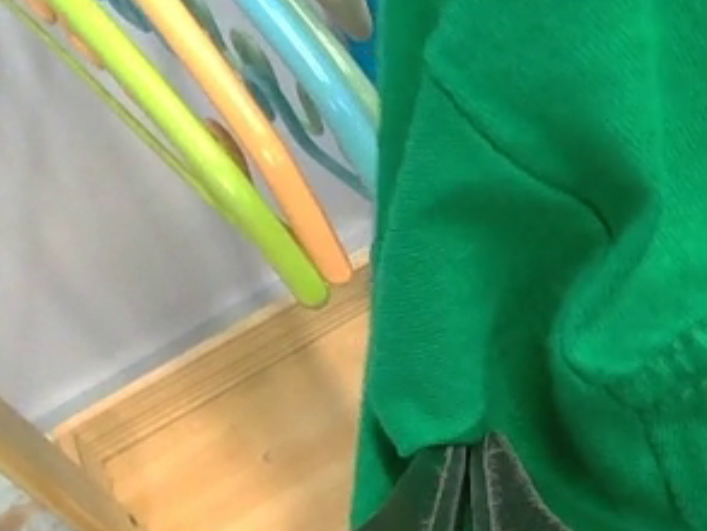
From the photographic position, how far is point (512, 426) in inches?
5.61

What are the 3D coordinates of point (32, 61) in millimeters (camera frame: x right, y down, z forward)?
(-220, -140, 695)

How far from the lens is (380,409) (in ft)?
0.444

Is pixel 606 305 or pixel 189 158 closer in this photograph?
pixel 606 305

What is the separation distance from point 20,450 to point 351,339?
289 mm

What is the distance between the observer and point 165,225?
813 millimetres

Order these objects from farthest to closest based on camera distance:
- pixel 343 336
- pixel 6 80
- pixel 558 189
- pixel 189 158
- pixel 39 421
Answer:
pixel 39 421, pixel 343 336, pixel 6 80, pixel 189 158, pixel 558 189

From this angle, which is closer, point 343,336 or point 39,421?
point 343,336

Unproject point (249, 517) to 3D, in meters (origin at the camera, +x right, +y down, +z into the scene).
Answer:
(-0.075, 0.186, 0.696)

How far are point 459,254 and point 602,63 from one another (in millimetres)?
32

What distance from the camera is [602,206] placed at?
12.5 cm

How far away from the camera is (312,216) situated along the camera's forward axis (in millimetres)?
302

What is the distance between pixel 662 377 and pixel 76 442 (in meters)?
0.681

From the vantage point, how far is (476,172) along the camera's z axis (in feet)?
0.406

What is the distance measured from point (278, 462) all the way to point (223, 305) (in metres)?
0.210

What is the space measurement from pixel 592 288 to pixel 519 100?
0.030 meters

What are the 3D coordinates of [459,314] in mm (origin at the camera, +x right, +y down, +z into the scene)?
(15, 7, 131)

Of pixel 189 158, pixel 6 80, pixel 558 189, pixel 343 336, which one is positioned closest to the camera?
pixel 558 189

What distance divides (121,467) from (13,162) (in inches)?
9.76

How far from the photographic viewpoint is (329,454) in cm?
71.2

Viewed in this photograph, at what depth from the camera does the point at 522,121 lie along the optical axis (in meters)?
0.119

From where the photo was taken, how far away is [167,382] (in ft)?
2.529

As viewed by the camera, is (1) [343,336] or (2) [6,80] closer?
(2) [6,80]
